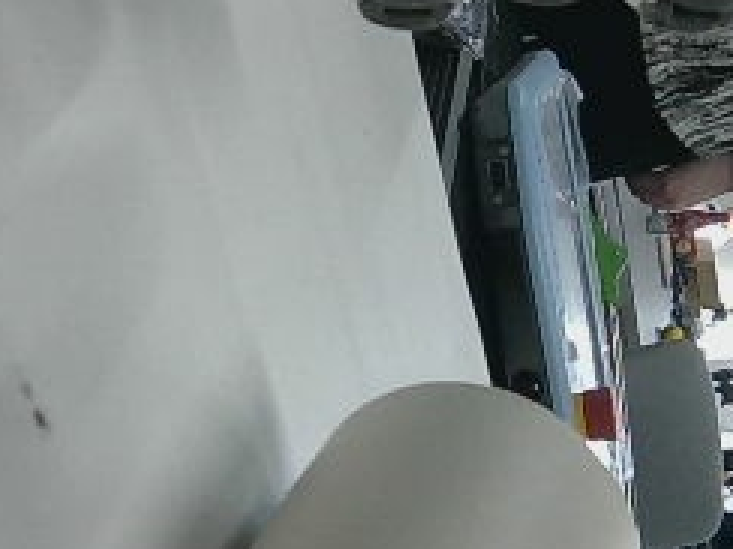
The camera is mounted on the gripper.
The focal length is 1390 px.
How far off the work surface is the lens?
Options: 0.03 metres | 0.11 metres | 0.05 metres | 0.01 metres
0.11 metres
